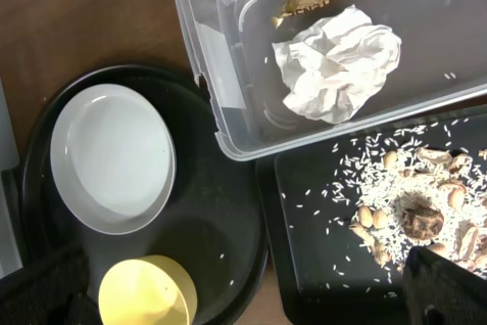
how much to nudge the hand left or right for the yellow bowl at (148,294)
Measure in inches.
5 in to the left
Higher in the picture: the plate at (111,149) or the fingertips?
the plate at (111,149)
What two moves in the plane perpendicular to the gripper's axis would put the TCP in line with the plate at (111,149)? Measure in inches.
7 in to the left, then 5 in down
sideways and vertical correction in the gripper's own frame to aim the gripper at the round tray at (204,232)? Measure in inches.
2 in to the left, then 8 in down
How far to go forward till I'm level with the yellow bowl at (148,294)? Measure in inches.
9 in
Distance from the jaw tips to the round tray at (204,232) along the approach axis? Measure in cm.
24 cm
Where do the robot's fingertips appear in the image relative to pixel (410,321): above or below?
above
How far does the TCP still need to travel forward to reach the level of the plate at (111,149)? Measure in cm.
31 cm
